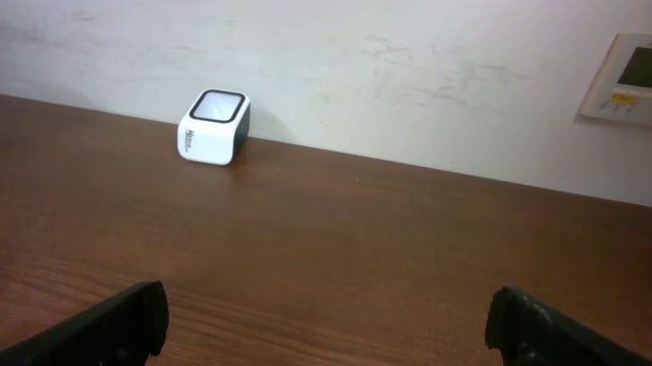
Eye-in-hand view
The 3D distance between the spot at pixel column 20, row 268 and the white wall panel near column 621, row 78 comes to 80.8 centimeters.
The distance between the lens and the white wall panel near column 621, row 78 is 50.7 centimeters.
Looking at the spot at pixel column 470, row 249 and the spot at pixel column 52, row 65, the camera sits closer to the spot at pixel column 470, row 249.
From the viewpoint of this photo, the spot at pixel column 191, row 29 is 57.4 centimeters away.
Between the spot at pixel column 223, row 339 and the spot at pixel column 464, row 273, the distance is 26.3 centimeters.
From the spot at pixel column 470, row 249 to the spot at pixel column 191, row 29 it is 56.8 centimeters.
The camera's distance to the spot at pixel column 223, row 339 comes out to 26.8 centimeters.
